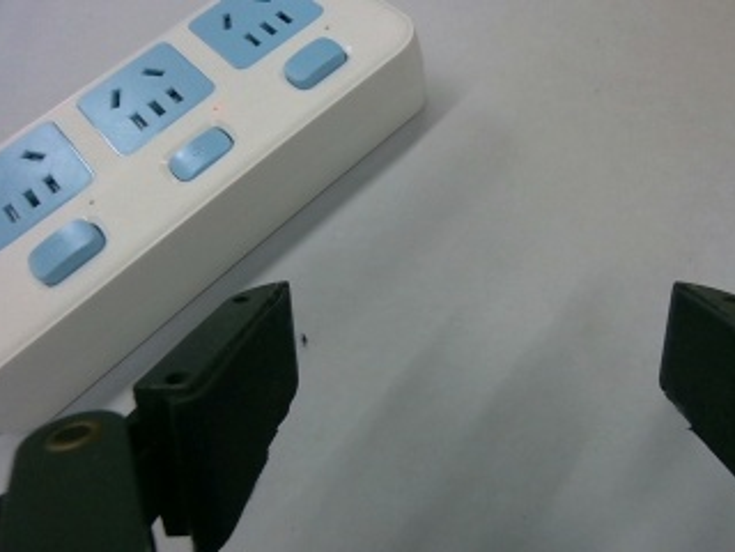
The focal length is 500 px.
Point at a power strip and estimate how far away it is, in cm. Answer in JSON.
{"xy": [134, 189], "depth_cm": 13.5}
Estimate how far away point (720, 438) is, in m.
0.082
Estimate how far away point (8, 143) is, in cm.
15.1
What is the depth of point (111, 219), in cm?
13.2
